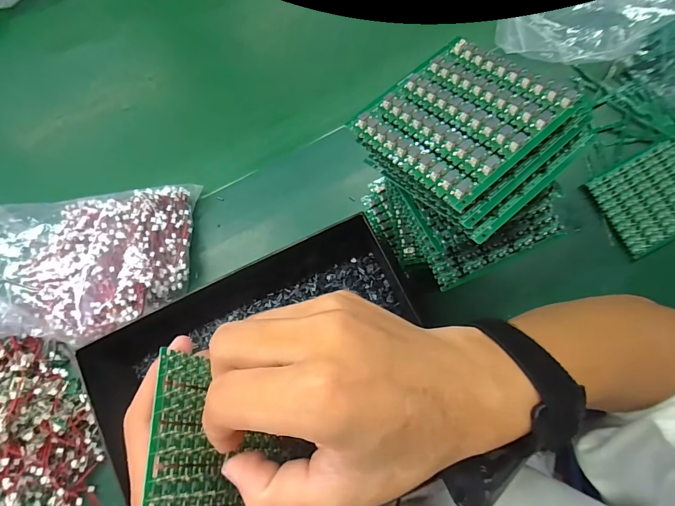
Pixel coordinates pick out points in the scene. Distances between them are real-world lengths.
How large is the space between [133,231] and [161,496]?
0.237 m

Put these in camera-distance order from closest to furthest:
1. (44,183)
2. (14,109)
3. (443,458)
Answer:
(443,458) → (14,109) → (44,183)

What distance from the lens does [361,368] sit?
13.1cm

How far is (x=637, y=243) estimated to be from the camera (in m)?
0.341

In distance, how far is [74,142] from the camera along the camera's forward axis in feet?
2.066

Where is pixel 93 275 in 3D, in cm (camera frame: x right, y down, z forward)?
(-20.3, 1.9, 31.5)

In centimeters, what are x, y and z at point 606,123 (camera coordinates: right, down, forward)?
(25.8, -12.4, 36.7)

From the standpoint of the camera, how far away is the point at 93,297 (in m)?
0.321

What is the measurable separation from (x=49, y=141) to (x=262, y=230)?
47.4 centimetres

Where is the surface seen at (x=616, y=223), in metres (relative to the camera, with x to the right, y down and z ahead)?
(0.254, -0.027, 0.348)

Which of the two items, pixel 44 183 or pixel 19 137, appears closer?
pixel 19 137

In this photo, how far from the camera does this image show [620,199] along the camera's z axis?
0.351 meters

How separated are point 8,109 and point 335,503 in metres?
0.699

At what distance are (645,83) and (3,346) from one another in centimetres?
65.6

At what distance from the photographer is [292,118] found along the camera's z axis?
405 millimetres

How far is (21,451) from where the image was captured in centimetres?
31.7

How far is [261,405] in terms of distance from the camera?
0.417 feet

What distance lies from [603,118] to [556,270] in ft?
0.510

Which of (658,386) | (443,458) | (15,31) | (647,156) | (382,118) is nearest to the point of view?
(443,458)

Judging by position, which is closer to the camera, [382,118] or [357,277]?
[382,118]

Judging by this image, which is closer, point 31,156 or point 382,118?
point 382,118

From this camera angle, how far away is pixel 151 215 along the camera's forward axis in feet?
1.117

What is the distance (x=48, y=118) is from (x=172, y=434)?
0.620m
